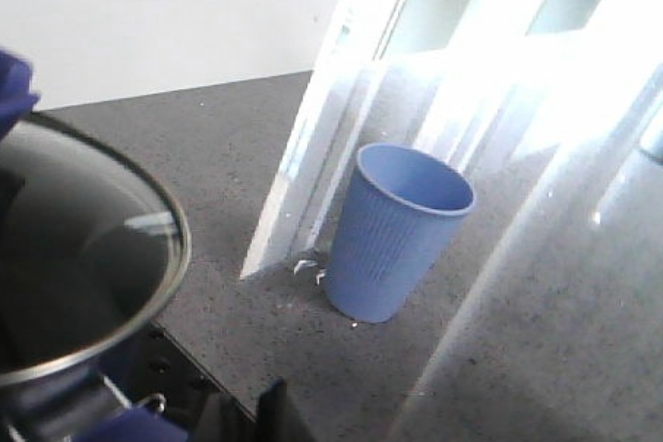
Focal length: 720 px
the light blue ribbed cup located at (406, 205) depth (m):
0.432
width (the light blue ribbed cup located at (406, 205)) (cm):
6.7
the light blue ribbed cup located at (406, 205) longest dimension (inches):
4.7
